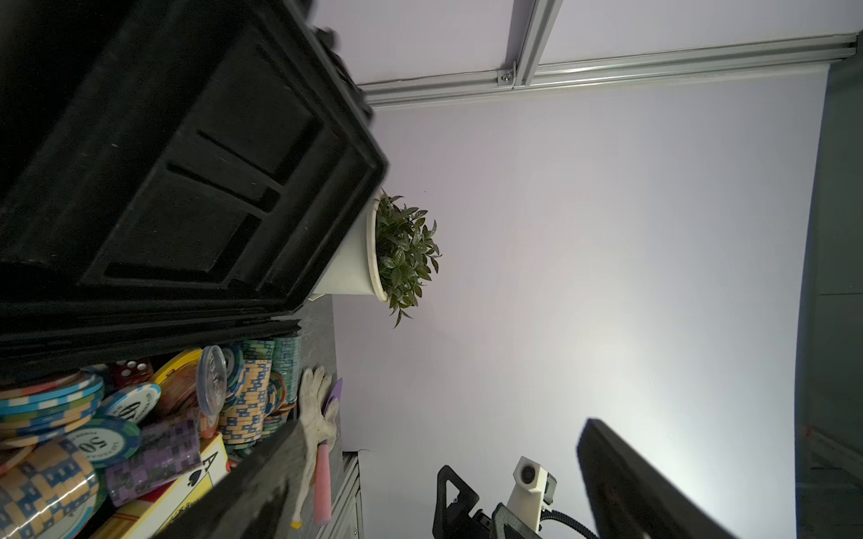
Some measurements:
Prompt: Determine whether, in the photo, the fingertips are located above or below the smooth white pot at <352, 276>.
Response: below

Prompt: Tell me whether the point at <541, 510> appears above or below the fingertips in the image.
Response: below

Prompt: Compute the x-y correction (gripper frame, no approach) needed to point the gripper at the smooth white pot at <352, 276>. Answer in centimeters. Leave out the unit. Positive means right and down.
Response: [-11.7, 11.8]

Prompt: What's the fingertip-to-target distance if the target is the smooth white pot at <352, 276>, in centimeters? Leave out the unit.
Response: 35.4

